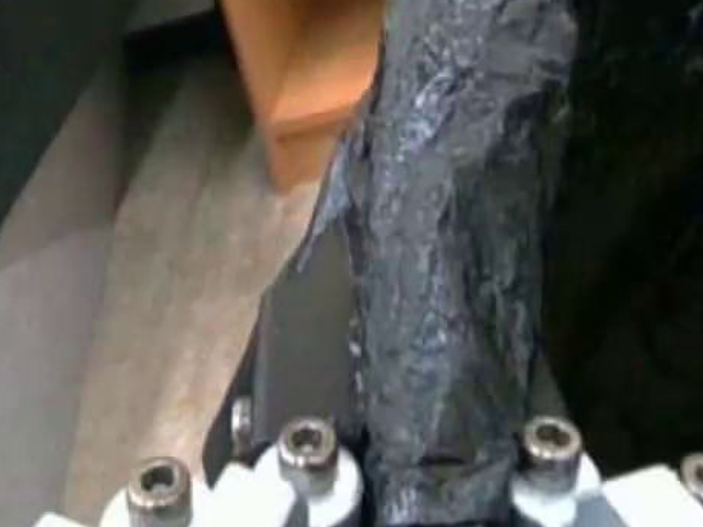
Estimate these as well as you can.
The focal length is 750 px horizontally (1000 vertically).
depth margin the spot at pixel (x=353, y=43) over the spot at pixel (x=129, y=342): 11.9 centimeters
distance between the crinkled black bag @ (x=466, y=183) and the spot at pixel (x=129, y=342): 67.4 centimeters
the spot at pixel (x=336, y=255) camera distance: 12.1 centimeters
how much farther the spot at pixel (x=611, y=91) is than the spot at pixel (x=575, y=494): 7.9 centimeters
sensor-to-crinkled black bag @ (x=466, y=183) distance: 10.1 centimeters
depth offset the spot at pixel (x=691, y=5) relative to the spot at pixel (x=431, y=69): 5.9 centimeters
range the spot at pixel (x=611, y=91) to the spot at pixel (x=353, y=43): 69.8 centimeters
